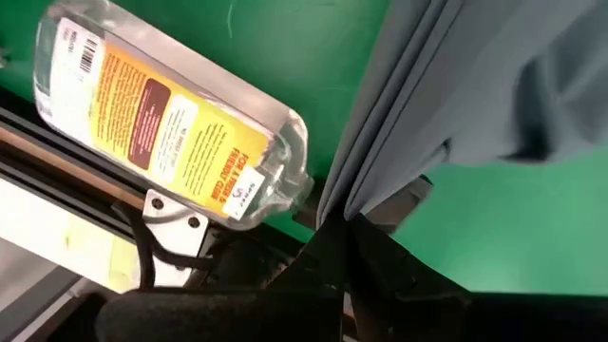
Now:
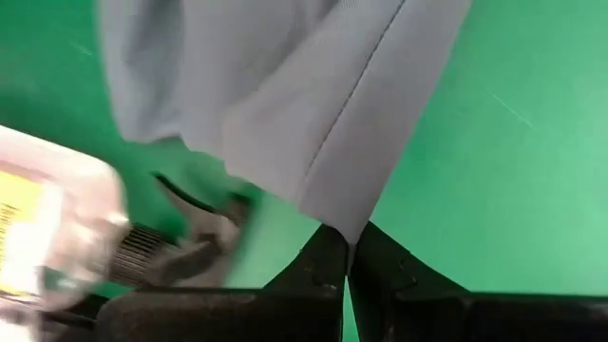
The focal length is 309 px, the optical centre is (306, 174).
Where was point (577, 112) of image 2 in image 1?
out of view
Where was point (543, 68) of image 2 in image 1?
out of view
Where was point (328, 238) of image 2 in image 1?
on the gripper
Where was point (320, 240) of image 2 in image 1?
on the gripper
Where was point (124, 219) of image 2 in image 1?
[305, 170]
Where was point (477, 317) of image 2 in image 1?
on the gripper
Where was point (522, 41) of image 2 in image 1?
out of view
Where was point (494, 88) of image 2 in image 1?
out of view
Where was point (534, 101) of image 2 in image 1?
out of view
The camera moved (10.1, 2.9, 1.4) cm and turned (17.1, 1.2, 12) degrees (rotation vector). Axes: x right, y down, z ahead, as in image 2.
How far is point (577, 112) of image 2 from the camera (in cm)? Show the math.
In image 1: out of view, so can't triangulate
Depth ≈ 15.4 cm
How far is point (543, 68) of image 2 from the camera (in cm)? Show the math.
In image 1: out of view, so can't triangulate
Depth ≈ 15.1 cm
